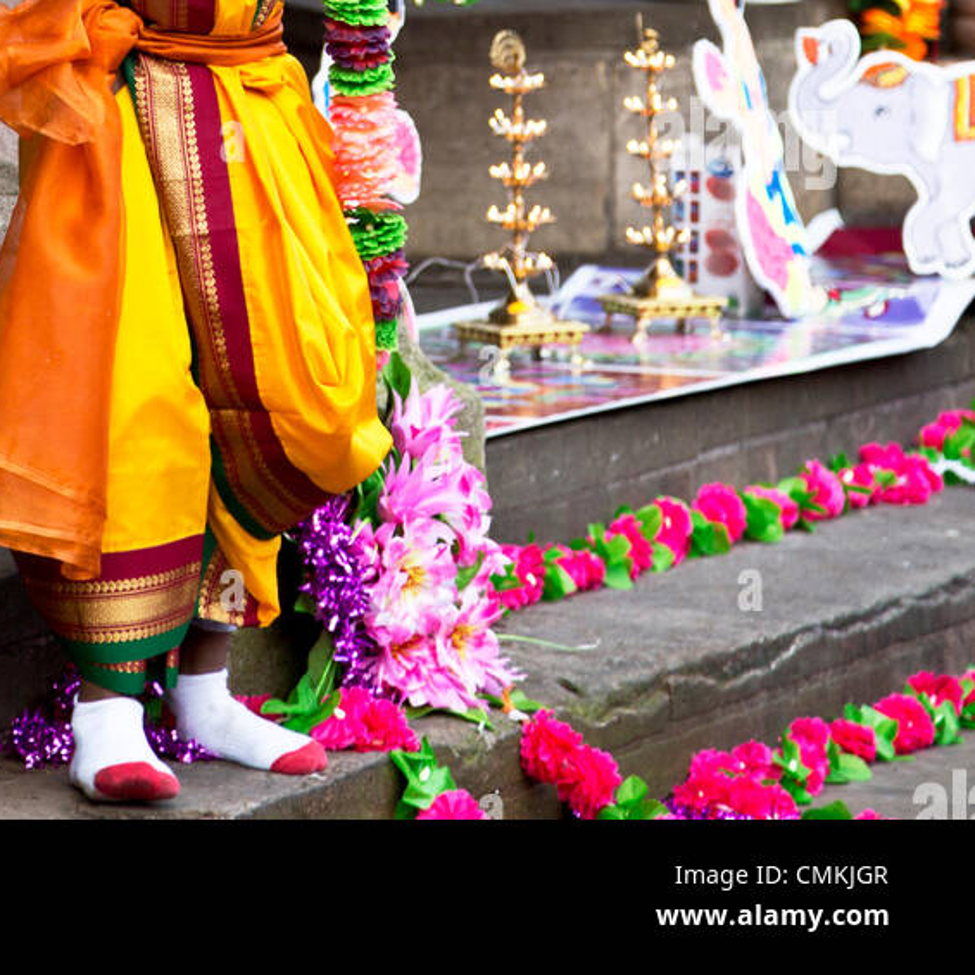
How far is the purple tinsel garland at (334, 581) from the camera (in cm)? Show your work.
Edges: (324, 504), (347, 686)
Actual span ≈ 24.0 cm
Span in the image = sqrt((347 - 324)^2 + (686 - 504)^2) = 183 px
Focal length ≈ 7030 px
Depth = focal length * actual span / span in the image = 7030 * 24.0 / 183 = 922.0 cm
